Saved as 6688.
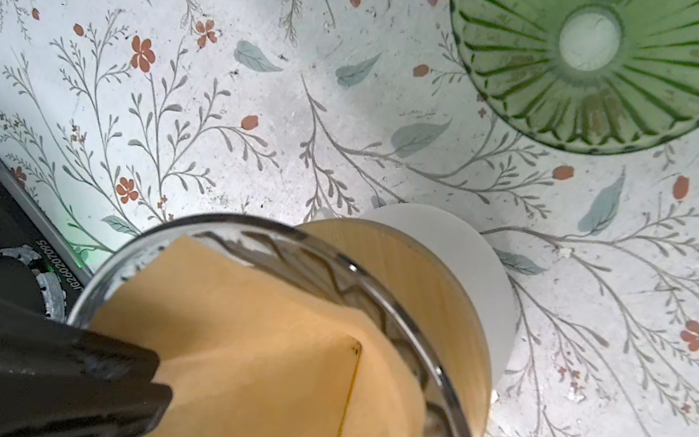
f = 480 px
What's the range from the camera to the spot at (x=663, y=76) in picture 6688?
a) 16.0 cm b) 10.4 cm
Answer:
a
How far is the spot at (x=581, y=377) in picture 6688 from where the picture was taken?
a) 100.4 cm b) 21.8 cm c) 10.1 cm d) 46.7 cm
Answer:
b
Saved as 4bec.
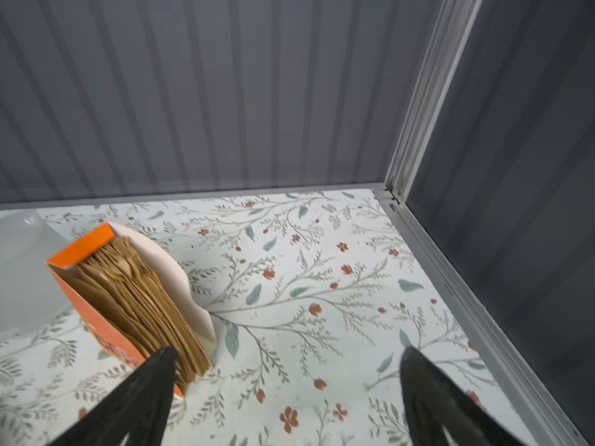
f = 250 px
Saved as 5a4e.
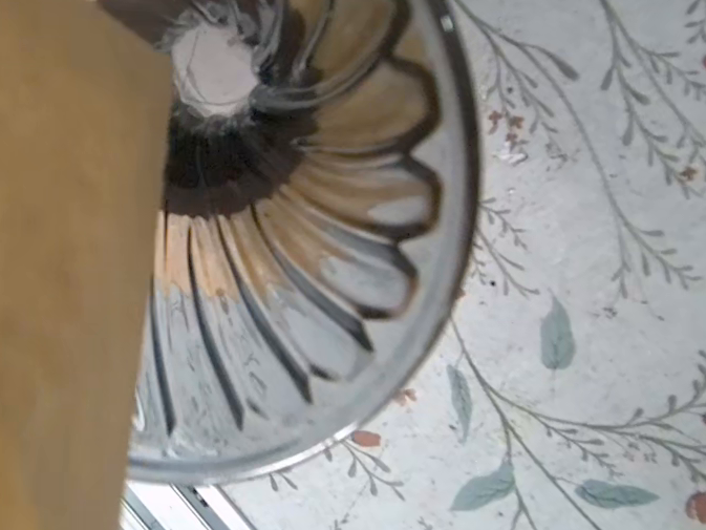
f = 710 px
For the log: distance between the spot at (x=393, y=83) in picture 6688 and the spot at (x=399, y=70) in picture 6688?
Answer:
0.6 cm
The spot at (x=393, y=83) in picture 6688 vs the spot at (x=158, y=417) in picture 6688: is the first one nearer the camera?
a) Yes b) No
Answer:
b
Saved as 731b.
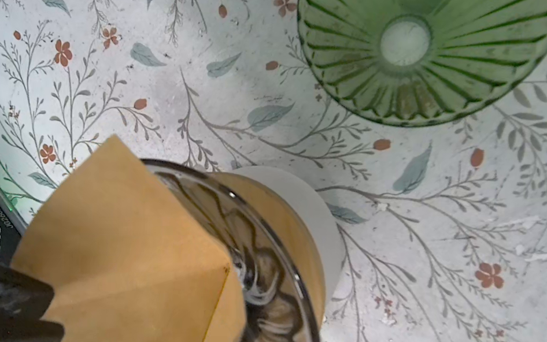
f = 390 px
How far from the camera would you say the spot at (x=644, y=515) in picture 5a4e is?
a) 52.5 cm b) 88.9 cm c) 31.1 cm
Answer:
c
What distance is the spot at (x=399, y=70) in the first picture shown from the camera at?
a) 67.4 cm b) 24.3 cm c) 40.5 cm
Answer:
b
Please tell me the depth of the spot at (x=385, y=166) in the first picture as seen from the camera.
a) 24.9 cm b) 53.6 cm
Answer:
a
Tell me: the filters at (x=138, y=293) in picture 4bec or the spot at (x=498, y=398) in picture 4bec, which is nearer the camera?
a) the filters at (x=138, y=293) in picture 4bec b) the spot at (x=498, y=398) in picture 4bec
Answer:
a
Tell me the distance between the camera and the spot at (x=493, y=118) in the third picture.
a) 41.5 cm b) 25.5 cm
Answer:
b
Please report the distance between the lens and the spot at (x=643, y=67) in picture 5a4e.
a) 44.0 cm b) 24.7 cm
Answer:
b
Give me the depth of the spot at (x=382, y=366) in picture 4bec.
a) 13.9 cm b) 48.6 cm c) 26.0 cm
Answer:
c
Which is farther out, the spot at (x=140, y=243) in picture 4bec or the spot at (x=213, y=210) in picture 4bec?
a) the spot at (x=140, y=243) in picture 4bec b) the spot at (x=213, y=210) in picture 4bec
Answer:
b
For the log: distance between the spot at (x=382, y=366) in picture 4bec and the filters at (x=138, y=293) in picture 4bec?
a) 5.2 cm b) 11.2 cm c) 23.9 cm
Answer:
c
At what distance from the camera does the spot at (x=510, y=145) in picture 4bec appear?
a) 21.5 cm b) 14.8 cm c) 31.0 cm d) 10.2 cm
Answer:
c
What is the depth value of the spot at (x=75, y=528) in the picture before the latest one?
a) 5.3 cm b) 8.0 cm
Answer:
b
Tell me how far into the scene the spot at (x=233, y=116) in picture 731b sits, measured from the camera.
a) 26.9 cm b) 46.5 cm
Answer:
a
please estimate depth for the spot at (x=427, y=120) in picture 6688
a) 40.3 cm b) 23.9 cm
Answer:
b
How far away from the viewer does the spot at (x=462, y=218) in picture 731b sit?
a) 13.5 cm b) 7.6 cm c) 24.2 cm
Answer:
c
